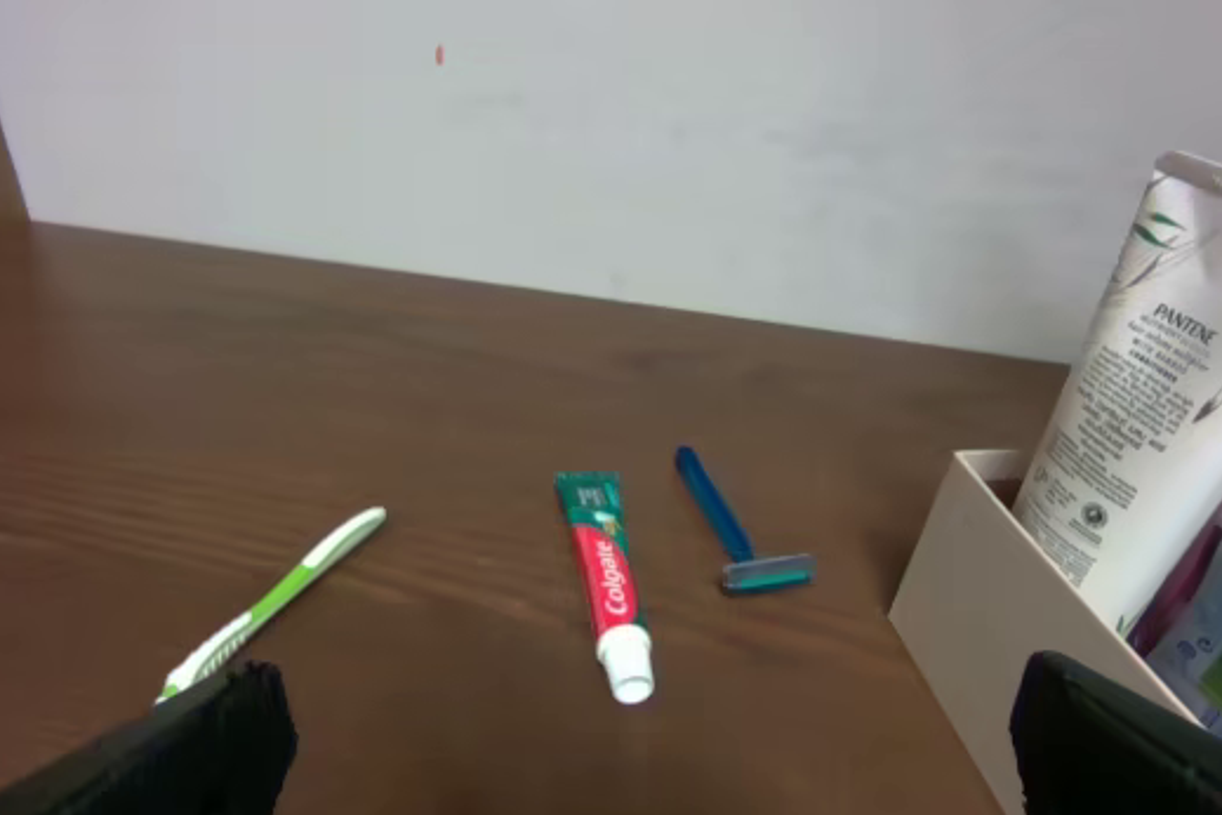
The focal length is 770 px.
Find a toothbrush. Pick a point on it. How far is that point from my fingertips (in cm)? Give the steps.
Where the fingertips would meet: at (627, 697), depth ≈ 9.5 cm
Toothbrush: at (354, 531), depth ≈ 34.9 cm
Ahead = object depth - fingertip depth = 34.9 - 9.5 = 25.4 cm
Right of the fingertips ≈ -12.8 cm
Down from the fingertips ≈ 1.4 cm
Total distance = √(ahead² + right² + down²) = √(25.4² + (-12.8)² + 1.4²) = 28.5 cm
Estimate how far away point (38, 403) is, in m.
0.422
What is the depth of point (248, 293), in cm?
56.9
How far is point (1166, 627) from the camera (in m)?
0.275
